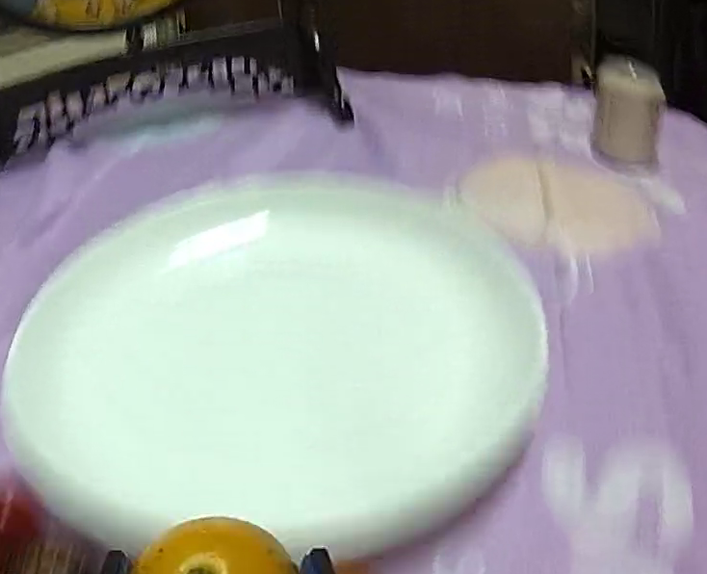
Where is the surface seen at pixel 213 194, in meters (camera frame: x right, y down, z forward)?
(-0.085, -0.060, 0.363)

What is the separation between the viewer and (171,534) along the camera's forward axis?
0.105 m

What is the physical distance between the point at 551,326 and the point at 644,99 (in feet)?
0.940

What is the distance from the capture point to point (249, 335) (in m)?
0.295

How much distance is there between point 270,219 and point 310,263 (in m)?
0.045

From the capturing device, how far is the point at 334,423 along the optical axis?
0.809 feet

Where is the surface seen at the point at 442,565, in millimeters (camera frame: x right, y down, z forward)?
(36, 99, 198)

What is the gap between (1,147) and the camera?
0.542 metres

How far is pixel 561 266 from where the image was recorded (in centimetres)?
35.5

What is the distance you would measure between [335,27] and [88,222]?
0.917m

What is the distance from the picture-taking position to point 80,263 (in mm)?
312

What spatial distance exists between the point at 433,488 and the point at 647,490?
107 mm

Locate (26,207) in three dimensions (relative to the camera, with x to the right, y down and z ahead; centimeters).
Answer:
(-28.1, -8.2, 46.6)

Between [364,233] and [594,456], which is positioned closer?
[594,456]

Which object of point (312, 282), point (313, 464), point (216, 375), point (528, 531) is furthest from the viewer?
point (312, 282)

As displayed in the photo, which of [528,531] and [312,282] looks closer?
[528,531]

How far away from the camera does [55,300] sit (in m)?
0.290

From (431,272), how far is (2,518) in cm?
24.6

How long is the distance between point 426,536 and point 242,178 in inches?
13.21

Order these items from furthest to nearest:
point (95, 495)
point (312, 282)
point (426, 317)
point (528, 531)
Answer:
point (312, 282)
point (426, 317)
point (528, 531)
point (95, 495)

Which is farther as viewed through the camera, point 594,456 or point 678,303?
point 678,303

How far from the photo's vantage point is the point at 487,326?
11.10 inches

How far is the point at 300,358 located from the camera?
28.0 centimetres
